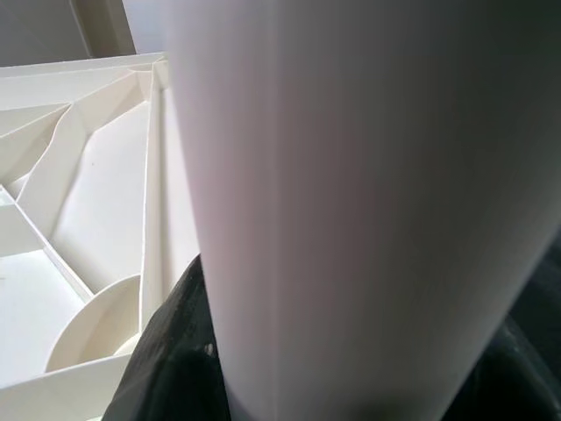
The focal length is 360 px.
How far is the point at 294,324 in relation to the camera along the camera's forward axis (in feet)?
0.187

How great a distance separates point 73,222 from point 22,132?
155mm

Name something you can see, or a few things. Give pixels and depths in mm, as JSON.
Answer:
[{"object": "ribbed underside", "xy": [97, 194], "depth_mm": 227}]

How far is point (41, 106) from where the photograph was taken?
1.119 feet

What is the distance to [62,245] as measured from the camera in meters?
0.190

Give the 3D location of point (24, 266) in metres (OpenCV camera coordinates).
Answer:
(-0.128, 0.031, 0.177)

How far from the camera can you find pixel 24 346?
0.135m

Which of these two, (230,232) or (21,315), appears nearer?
(230,232)

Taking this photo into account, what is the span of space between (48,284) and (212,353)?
0.143 meters

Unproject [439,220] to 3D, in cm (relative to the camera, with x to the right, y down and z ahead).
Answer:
(2.1, 0.2, 4.6)

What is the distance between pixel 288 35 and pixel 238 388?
5.7 centimetres

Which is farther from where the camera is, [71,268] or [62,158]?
[62,158]

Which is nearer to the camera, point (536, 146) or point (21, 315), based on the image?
point (536, 146)

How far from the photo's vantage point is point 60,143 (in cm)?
28.9

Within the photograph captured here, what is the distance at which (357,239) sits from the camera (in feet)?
0.156

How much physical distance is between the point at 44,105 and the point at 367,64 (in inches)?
15.46

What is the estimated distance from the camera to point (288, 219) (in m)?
0.048

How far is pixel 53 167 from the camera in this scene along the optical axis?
25.9 cm
